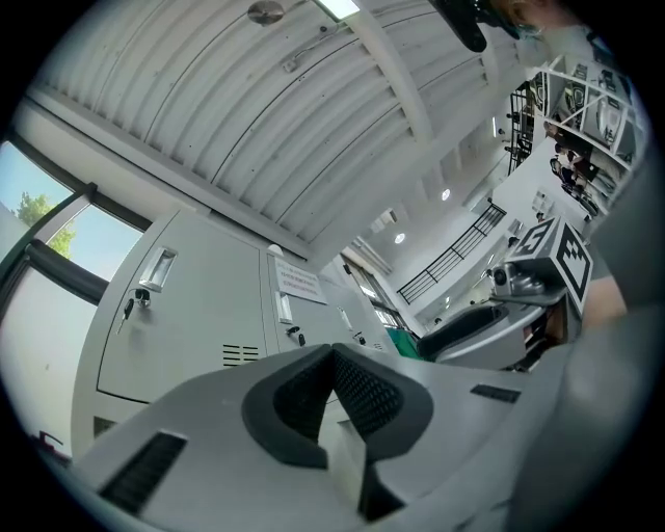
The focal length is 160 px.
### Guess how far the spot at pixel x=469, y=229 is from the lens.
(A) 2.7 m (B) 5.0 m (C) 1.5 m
B

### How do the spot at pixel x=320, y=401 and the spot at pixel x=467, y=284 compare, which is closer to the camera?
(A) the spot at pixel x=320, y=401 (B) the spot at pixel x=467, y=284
A

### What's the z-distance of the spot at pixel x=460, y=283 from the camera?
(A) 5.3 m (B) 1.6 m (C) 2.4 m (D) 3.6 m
A

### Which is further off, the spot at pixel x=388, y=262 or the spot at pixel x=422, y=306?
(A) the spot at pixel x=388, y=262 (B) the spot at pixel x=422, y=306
A

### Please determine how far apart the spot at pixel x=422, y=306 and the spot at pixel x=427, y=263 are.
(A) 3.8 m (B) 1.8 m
B

